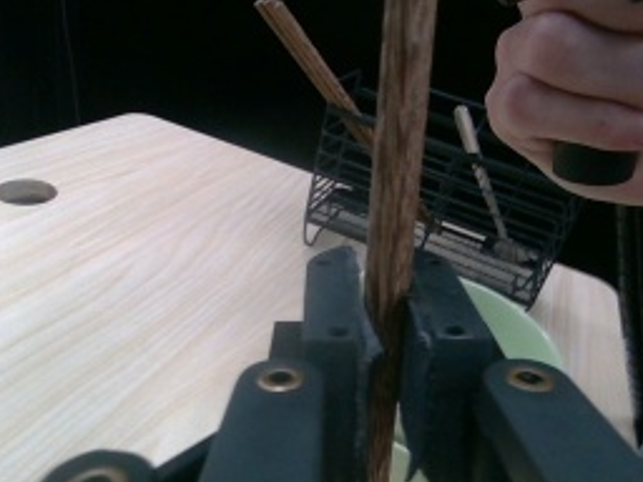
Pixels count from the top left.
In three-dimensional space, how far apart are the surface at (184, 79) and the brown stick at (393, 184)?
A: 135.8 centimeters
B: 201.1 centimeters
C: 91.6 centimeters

A

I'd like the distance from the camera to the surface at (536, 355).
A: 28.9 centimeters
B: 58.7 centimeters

A

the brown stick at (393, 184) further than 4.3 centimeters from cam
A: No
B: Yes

B

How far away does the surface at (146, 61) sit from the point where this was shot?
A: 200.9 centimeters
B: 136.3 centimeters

B

